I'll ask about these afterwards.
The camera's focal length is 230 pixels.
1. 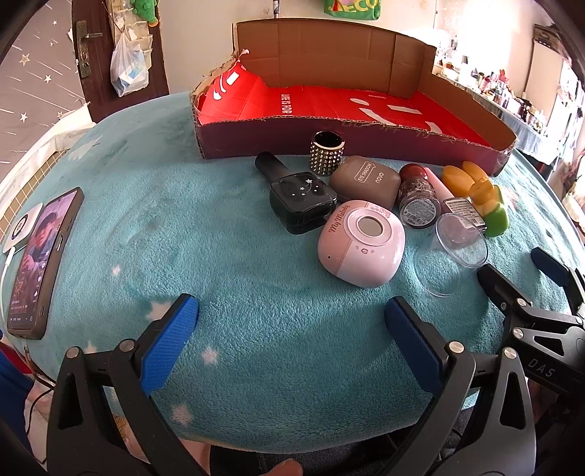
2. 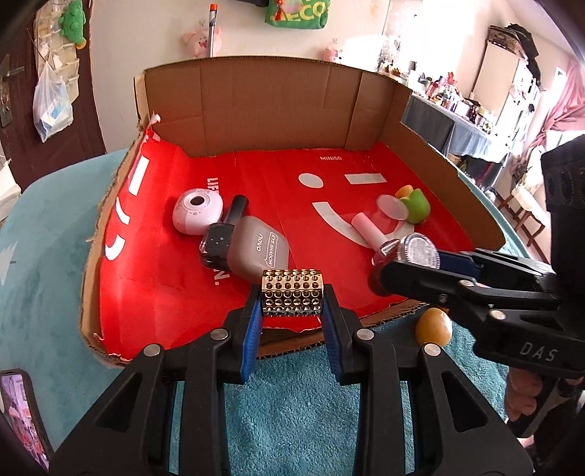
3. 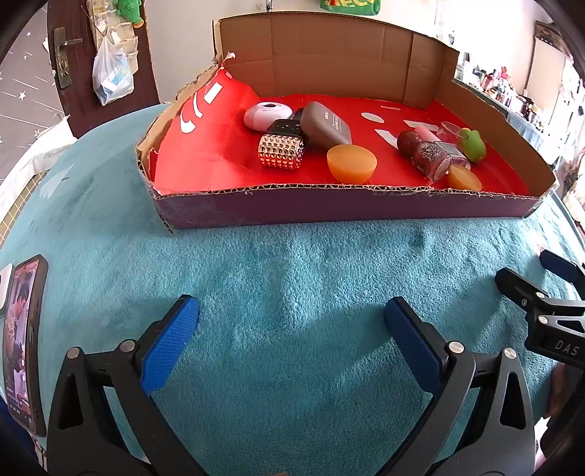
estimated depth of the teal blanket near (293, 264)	13 centimetres
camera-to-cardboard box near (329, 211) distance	13 centimetres
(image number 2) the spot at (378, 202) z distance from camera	22 centimetres
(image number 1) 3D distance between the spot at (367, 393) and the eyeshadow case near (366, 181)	13 centimetres
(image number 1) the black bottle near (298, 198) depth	13 centimetres
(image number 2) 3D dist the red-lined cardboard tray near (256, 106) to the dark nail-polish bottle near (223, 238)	19 centimetres
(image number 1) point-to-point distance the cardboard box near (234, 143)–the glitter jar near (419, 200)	15 centimetres
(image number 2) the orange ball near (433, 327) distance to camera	15 centimetres
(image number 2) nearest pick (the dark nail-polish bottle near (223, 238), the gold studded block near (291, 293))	The gold studded block
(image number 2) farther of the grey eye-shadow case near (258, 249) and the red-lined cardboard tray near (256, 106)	The red-lined cardboard tray
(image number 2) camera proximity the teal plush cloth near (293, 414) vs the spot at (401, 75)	The teal plush cloth near (293, 414)
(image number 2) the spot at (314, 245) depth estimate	21 centimetres
